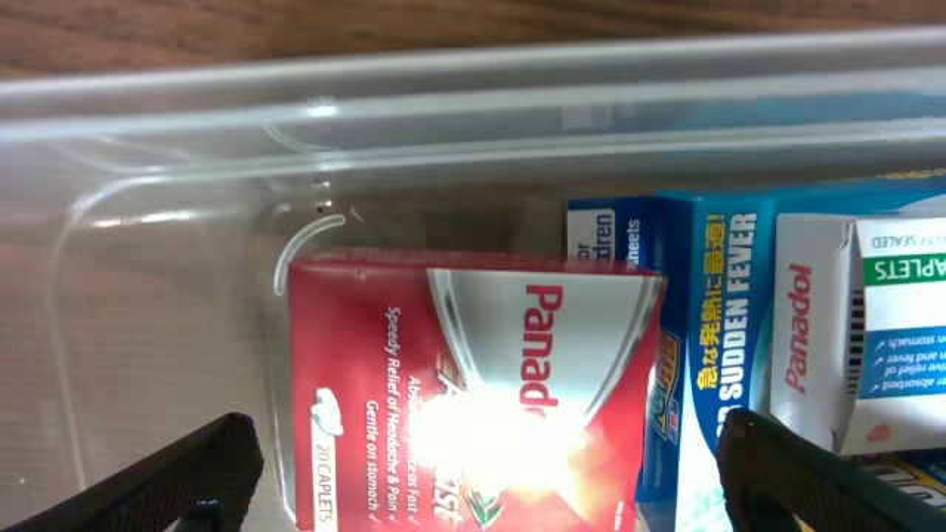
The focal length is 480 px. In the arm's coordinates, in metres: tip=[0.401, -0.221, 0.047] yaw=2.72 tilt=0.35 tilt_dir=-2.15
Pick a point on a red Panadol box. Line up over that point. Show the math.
Red Panadol box: at (475, 353)
Going straight down, the gripper lands at: (468, 403)
Gap right in the image ≈ 0.001 m
Gap up in the image ≈ 0.012 m
Image right, in the arm's axes = (cos(yaw), sin(yaw)) = (cos(2.72), sin(2.72)) = (-0.912, 0.409)
Image up, in the arm's axes = (-sin(yaw), cos(yaw)) = (-0.409, -0.912)
Move = gap right × image right + gap up × image up = 0.001 × (-0.912, 0.409) + 0.012 × (-0.409, -0.912) = (-0.006, -0.011) m
Goal = tip + move = (0.401, -0.221) + (-0.006, -0.011) = (0.395, -0.232) m
Distance to move = √((-0.006)² + (-0.011)²) = 0.013 m
Lined up already (within 0.02 m)? 0.013 < 0.02, so yes
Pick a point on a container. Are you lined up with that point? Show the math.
Container: at (185, 176)
Going straight down, the gripper lands at: (468, 403)
Gap right in the image ≈ -0.082 m
Gap up in the image ≈ 0.053 m
Image right, in the arm's axes = (cos(yaw), sin(yaw)) = (cos(2.72), sin(2.72)) = (-0.912, 0.409)
Image up, in the arm's axes = (-sin(yaw), cos(yaw)) = (-0.409, -0.912)
Move = gap right × image right + gap up × image up = -0.082 × (-0.912, 0.409) + 0.053 × (-0.409, -0.912) = (0.053, -0.082) m
Goal = tip + move = (0.401, -0.221) + (0.053, -0.082) = (0.454, -0.303) m
Distance to move = √(0.053² + (-0.082)²) = 0.098 m
Lined up (within 0.02 m)? 0.098 ≥ 0.02, so no
